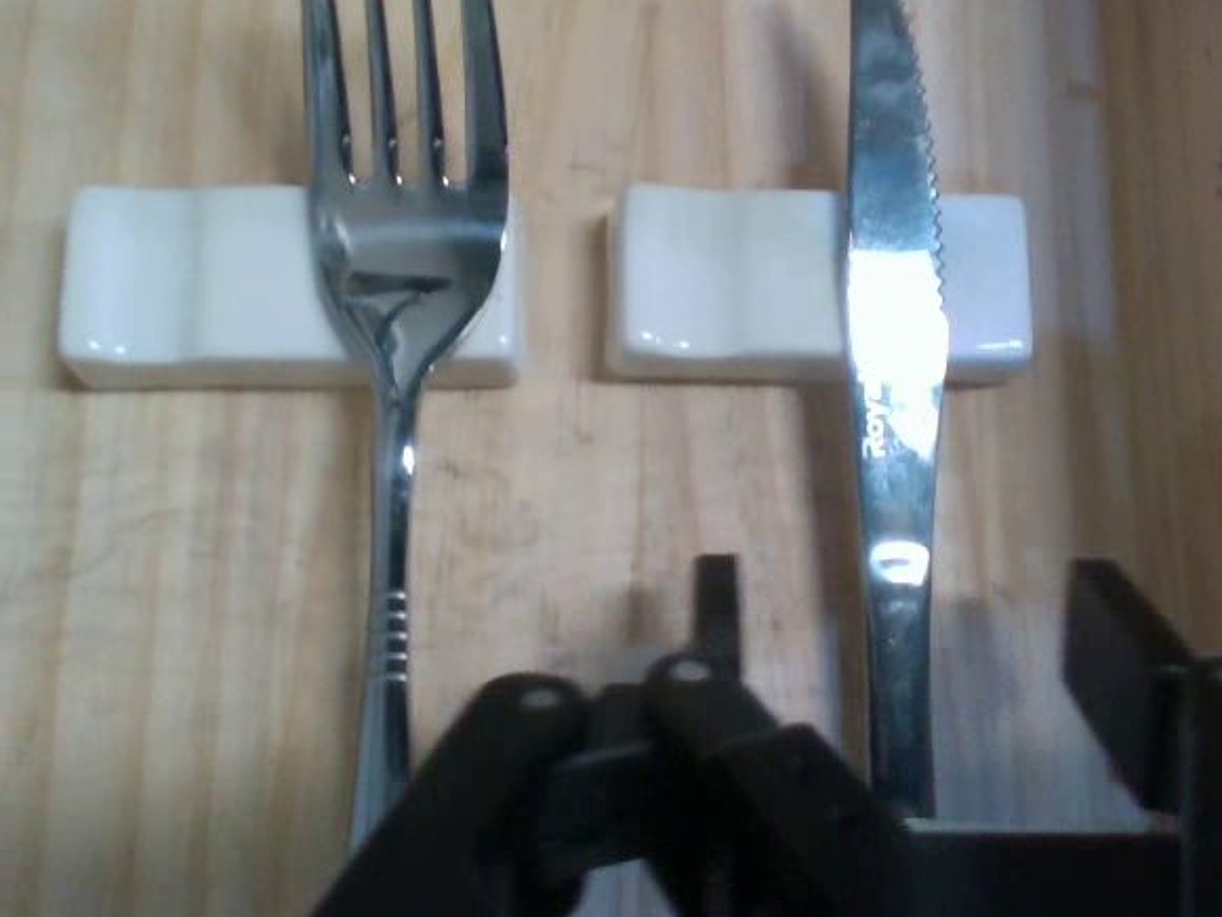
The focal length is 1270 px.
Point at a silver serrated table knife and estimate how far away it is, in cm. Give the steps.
Location: (892, 287)
Edges: (850, 378), (945, 378)
Size in pixels = 945 - 850 = 95 px
Actual size ≈ 1.7 cm
Depth = focal length * actual size / size in pixels = 1270 * 1.7 / 95 = 22.7 cm
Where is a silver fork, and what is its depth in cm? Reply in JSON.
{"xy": [400, 226], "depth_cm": 21.1}
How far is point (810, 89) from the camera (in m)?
0.249
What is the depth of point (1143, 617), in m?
0.160
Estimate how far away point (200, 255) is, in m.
0.212
